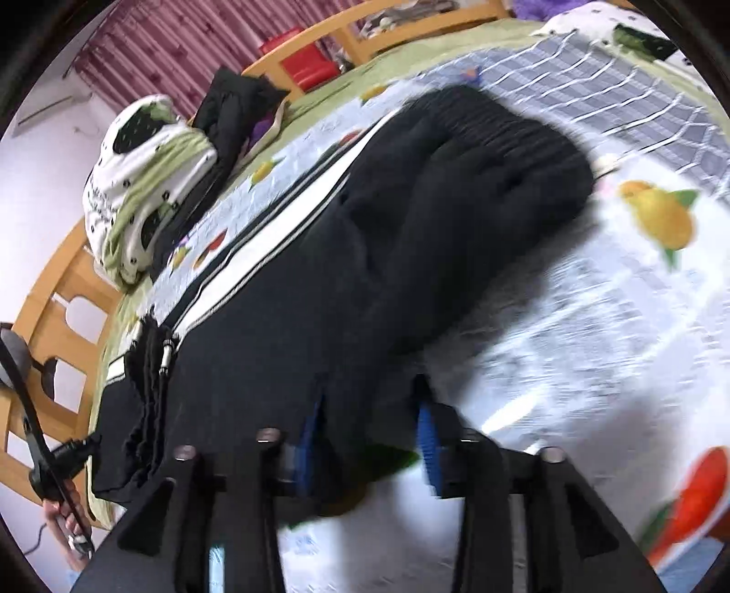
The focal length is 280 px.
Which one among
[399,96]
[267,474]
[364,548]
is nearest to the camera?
[267,474]

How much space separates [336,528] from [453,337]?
116 mm

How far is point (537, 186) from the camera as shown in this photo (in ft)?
0.342

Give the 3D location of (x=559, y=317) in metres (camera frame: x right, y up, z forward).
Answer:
(0.089, -0.003, 0.111)

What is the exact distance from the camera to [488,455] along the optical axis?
0.220ft

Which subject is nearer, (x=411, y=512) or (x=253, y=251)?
(x=411, y=512)

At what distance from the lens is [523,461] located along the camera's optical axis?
66 millimetres

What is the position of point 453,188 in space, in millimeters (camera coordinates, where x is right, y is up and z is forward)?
(34, 50, 104)

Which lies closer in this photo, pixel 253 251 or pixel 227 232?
pixel 253 251

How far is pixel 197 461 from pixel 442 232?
11.5cm

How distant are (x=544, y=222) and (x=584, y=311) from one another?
4.6 centimetres

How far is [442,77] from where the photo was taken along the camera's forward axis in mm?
332

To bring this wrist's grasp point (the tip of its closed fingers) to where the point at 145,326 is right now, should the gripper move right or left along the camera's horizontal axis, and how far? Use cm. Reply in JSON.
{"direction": "left", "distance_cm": 26.8}

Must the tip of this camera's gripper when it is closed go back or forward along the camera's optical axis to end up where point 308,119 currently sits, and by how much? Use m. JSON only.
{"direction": "forward", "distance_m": 0.456}

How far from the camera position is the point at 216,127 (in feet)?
1.842

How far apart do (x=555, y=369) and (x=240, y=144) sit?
802 mm

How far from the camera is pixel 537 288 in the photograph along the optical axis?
0.402 feet

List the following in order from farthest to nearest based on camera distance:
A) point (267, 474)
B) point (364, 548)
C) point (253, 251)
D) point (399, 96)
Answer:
1. point (399, 96)
2. point (253, 251)
3. point (364, 548)
4. point (267, 474)

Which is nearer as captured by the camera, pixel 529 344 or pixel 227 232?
pixel 529 344

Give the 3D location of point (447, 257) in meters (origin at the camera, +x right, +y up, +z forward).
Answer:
(0.030, 0.021, 0.105)

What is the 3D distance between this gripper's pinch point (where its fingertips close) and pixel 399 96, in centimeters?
44.1

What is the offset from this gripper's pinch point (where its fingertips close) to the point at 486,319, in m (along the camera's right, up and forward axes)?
(0.056, 0.032, 0.000)

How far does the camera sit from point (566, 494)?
0.048m

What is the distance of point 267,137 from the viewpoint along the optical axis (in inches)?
24.13

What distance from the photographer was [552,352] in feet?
0.349

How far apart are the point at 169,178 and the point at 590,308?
81.4cm

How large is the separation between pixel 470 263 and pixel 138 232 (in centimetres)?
85.0
